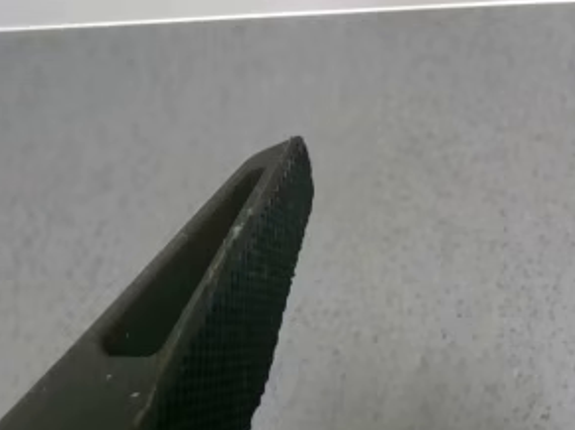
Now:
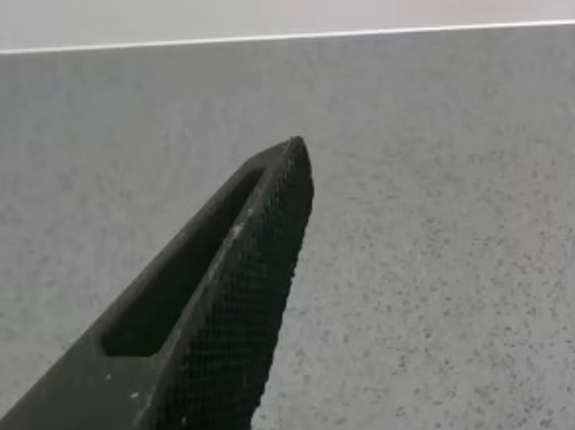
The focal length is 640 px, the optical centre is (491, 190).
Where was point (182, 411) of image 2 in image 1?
on the gripper
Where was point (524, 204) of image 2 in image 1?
[525, 205]
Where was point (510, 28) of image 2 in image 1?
[510, 6]
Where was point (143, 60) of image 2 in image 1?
[154, 39]
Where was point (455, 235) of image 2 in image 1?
[464, 238]
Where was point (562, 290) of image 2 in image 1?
[559, 294]
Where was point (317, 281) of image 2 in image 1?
[344, 283]
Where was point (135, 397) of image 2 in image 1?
on the gripper
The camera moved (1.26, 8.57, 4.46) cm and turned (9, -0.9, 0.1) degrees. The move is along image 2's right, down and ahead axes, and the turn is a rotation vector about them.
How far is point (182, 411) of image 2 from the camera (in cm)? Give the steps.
Match in image 1: it moves with the camera, so can't triangulate
Depth by eye ≈ 7.3 cm
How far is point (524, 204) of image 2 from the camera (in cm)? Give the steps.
Match in image 1: (525, 205)
Lens distortion: small
Corrected for the turn = (525, 205) rotated by (-9, 0.9, -0.1) degrees = (536, 307)
Parallax in y = 307 - 204 = 103 px
Pixels from centre = 307 - 190 = 117 px
Depth = (focal length * move down - pixels from centre * move ahead) / parallax = (640 * 8.57 - 117 * 4.46) / 103 = (5484.8 - 521.82) / 103 = 4962.98 / 103 = 48.2 cm
